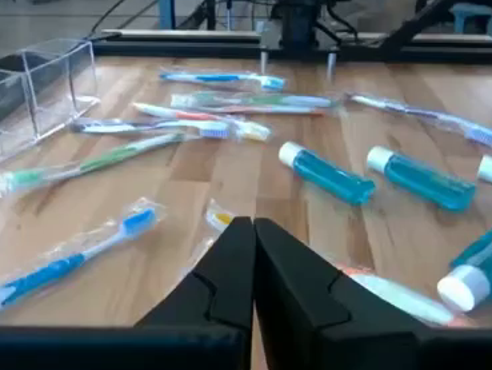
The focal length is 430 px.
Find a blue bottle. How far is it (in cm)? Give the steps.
Position in the image: (438, 186)
Edges: (366, 158), (471, 201)
Size in the image = √((471 - 366)² + (201 - 158)²) = 113 px
Physical size ≈ 9.3 cm
Distance from the camera = focal length · physical size / size in the image = 430 · 9.3 / 113 = 35.4 cm
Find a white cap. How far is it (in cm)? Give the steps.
Position in the image: (464, 286)
Edges: (445, 302), (482, 273)
Size in the image = √((482 - 445)² + (302 - 273)²) = 47 px
Physical size ≈ 2.8 cm
Distance from the camera = focal length · physical size / size in the image = 430 · 2.8 / 47 = 25.6 cm
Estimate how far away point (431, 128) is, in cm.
46.7
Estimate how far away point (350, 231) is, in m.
0.328
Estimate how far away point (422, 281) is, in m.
0.284
